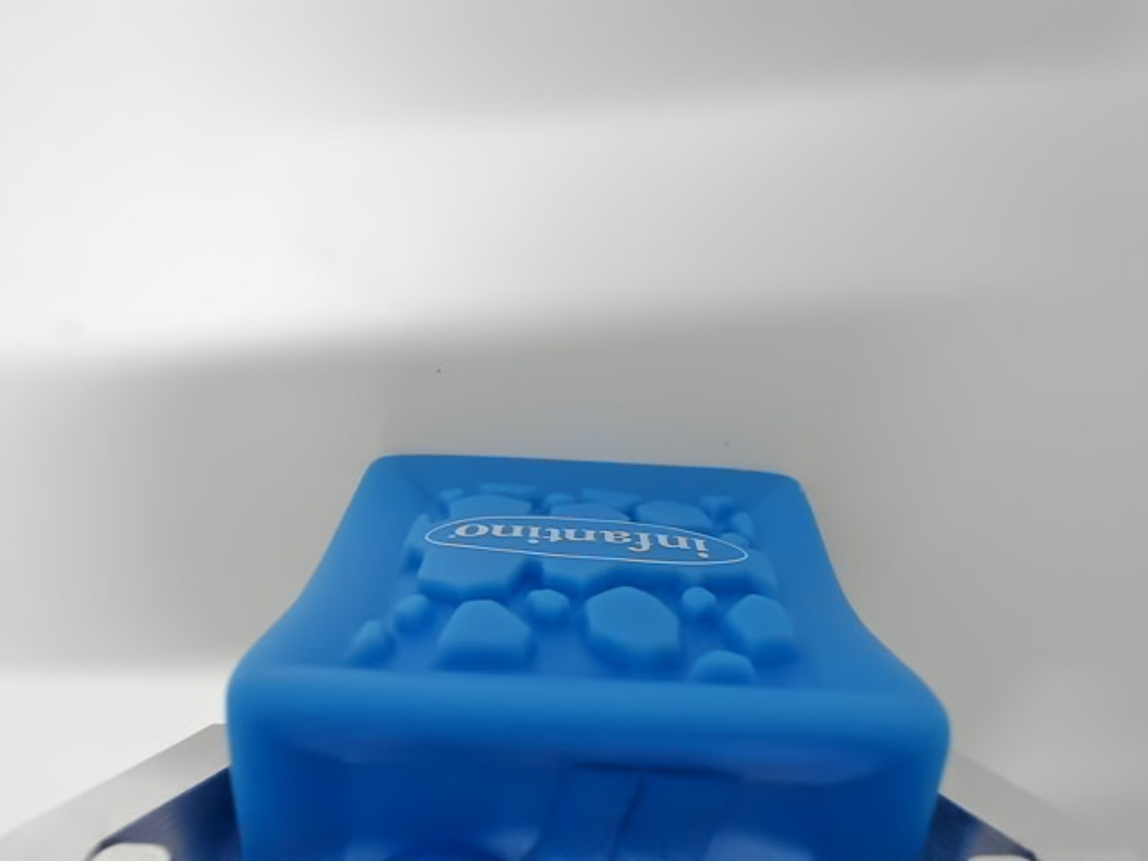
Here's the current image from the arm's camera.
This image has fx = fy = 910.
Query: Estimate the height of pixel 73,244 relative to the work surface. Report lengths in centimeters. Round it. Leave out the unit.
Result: 0
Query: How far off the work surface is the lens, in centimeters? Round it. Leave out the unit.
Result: 11
